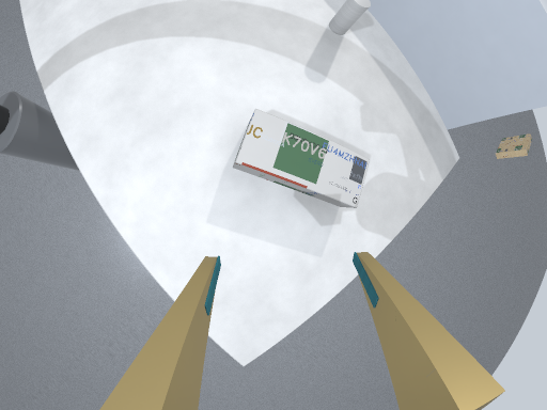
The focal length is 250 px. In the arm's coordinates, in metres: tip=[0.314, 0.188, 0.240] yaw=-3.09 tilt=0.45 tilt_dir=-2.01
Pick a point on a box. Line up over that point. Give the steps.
Box: at (301, 160)
Spot straight below the gripper: (249, 228)
Offset right in the picture ≈ 0.049 m
Offset up in the picture ≈ 0.073 m
Picture right, in the arm's axes = (cos(yaw), sin(yaw)) = (cos(-3.09), sin(-3.09)) = (-0.999, -0.052)
Picture up, in the arm's axes = (-sin(yaw), cos(yaw)) = (0.052, -0.999)
Move = offset right × picture right + offset up × picture up = 0.049 × (-0.999, -0.052) + 0.073 × (0.052, -0.999) = (-0.045, -0.075) m
Goal = tip + move = (0.314, 0.188) + (-0.045, -0.075) = (0.269, 0.113) m
Length of the move = √((-0.045)² + (-0.075)²) = 0.087 m
Already lined up (within 0.02 m)? 0.087 ≥ 0.02, so no
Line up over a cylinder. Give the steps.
Cylinder: at (348, 15)
Spot straight below the gripper: (249, 228)
Offset right in the picture ≈ 0.129 m
Offset up in the picture ≈ 0.286 m
Picture right, in the arm's axes = (cos(yaw), sin(yaw)) = (cos(-3.09), sin(-3.09)) = (-0.999, -0.052)
Picture up, in the arm's axes = (-sin(yaw), cos(yaw)) = (0.052, -0.999)
Move = offset right × picture right + offset up × picture up = 0.129 × (-0.999, -0.052) + 0.286 × (0.052, -0.999) = (-0.114, -0.292) m
Goal = tip + move = (0.314, 0.188) + (-0.114, -0.292) = (0.200, -0.104) m
Length of the move = √((-0.114)² + (-0.292)²) = 0.313 m
Already lined up (within 0.02 m)? 0.313 ≥ 0.02, so no
